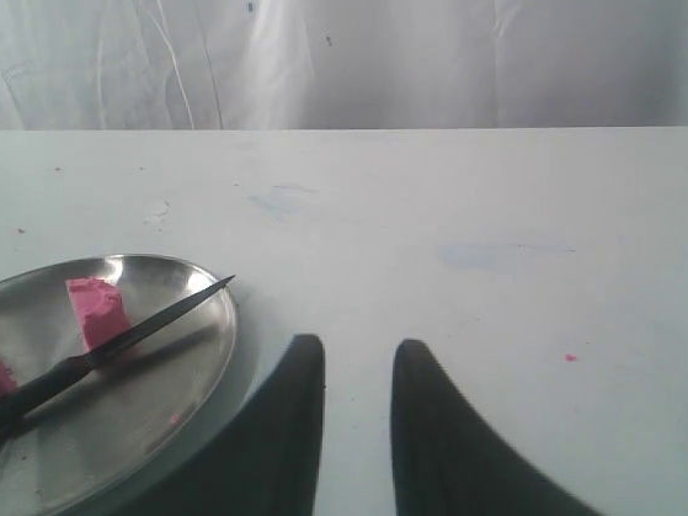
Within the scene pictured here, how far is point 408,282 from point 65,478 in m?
0.247

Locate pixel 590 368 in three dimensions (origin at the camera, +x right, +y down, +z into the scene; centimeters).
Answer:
(14.3, 6.4, 35.7)

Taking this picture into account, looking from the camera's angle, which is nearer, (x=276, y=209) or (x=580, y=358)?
(x=580, y=358)

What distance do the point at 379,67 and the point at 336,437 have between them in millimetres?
504

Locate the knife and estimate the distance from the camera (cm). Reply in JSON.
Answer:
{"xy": [102, 349], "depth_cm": 41.2}

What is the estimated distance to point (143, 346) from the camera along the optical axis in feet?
1.414

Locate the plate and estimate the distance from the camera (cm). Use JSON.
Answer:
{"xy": [201, 357], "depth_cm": 41.2}

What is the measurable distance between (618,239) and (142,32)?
0.647 metres

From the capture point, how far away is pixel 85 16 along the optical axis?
809 millimetres

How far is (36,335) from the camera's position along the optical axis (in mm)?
455

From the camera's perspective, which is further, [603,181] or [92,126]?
[92,126]

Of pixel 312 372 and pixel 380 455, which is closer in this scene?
pixel 312 372

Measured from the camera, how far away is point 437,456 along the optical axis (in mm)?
78

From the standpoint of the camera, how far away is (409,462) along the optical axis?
3.49 inches

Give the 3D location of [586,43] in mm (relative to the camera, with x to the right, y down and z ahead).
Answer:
(262, -231, 640)

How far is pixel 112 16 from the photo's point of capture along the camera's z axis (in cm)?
79.7

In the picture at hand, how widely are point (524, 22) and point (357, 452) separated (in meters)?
0.514

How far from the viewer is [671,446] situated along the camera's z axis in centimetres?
30.7

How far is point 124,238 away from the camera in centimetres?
57.6
